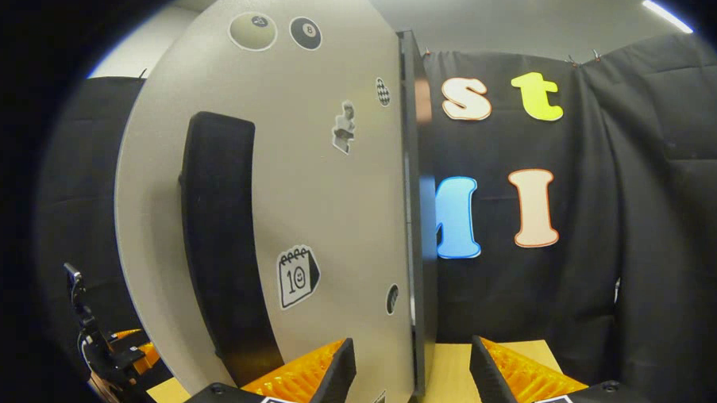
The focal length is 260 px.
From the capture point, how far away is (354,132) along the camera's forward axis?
24.3cm

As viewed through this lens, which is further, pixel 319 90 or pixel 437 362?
pixel 437 362

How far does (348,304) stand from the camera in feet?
0.699

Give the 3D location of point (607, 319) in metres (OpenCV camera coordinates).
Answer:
(0.835, 0.429, 0.450)

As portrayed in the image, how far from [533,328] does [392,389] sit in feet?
2.234

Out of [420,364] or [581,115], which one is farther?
[581,115]

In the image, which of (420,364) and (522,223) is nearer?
(420,364)

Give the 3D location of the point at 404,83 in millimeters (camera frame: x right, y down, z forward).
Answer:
(62, -219, 368)

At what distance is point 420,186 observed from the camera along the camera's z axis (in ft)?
1.153

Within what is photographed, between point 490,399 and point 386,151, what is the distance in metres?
0.296

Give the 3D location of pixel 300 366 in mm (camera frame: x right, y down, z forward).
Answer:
(-34, 89, 99)

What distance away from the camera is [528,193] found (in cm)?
69.2

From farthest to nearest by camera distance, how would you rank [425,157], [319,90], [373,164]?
[425,157] > [373,164] > [319,90]

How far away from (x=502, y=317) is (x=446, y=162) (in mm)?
637

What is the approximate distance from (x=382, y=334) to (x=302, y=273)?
0.555 feet

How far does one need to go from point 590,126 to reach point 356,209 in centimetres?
94.0

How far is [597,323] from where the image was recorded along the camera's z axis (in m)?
0.474

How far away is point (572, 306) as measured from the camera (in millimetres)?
551

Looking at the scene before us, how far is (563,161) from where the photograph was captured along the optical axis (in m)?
0.652

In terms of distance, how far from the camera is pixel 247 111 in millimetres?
132

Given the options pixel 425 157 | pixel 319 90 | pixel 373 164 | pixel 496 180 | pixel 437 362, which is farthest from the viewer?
pixel 496 180

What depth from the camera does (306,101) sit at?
180 millimetres

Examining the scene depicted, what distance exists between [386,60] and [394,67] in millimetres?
31
